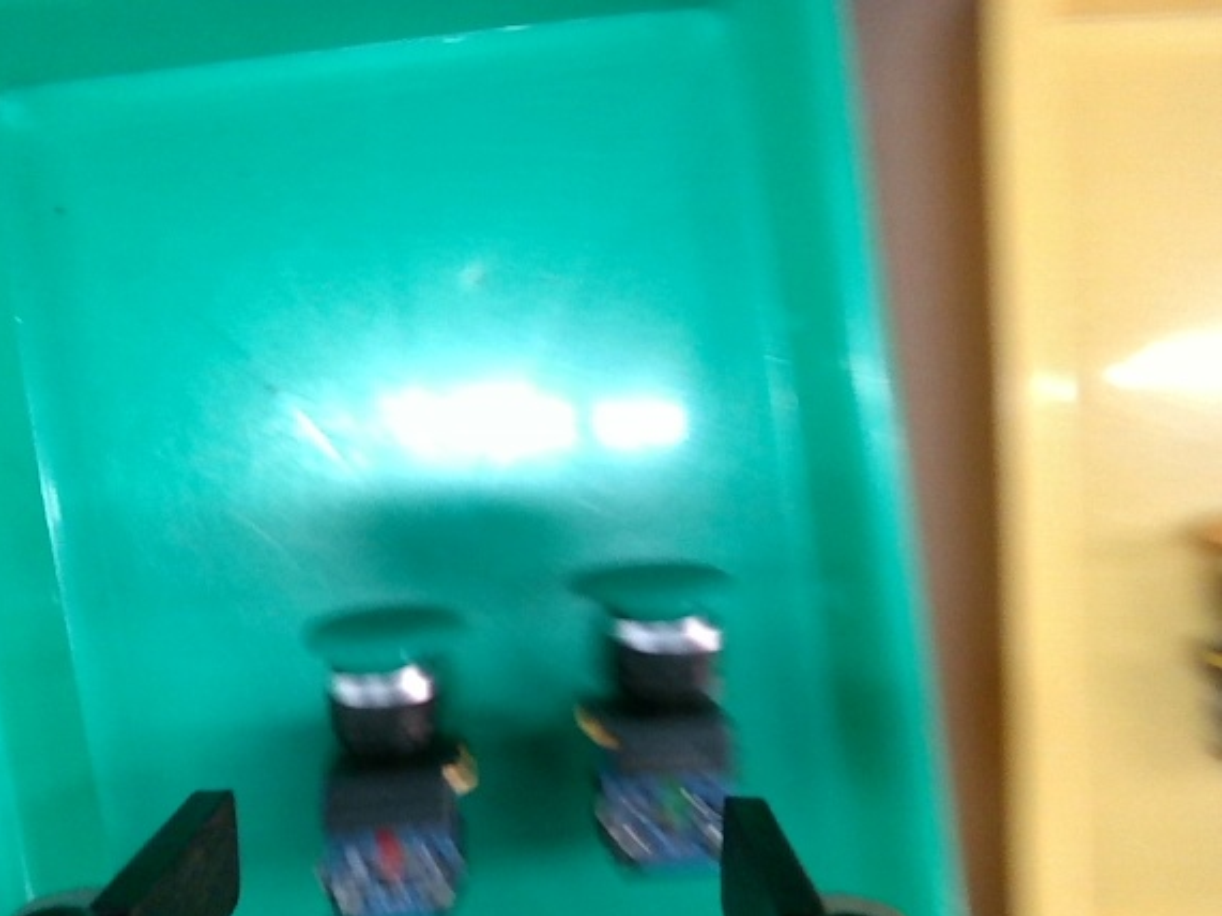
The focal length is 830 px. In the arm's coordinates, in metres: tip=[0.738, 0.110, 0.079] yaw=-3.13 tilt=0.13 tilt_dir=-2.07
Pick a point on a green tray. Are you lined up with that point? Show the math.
Green tray: pixel (296, 311)
Spot straight below the gripper: (485, 720)
Gap right in the image ≈ -0.053 m
Gap up in the image ≈ 0.119 m
Image right, in the arm's axes = (cos(yaw), sin(yaw)) = (cos(-3.13), sin(-3.13)) = (-1.000, -0.012)
Image up, in the arm's axes = (-sin(yaw), cos(yaw)) = (0.012, -1.000)
Move = gap right × image right + gap up × image up = -0.053 × (-1.000, -0.012) + 0.119 × (0.012, -1.000) = (0.054, -0.118) m
Goal = tip + move = (0.738, 0.110) + (0.054, -0.118) = (0.792, -0.008) m
Length of the move = √(0.054² + (-0.118)²) = 0.130 m
Lined up (within 0.02 m)? 0.130 ≥ 0.02, so no
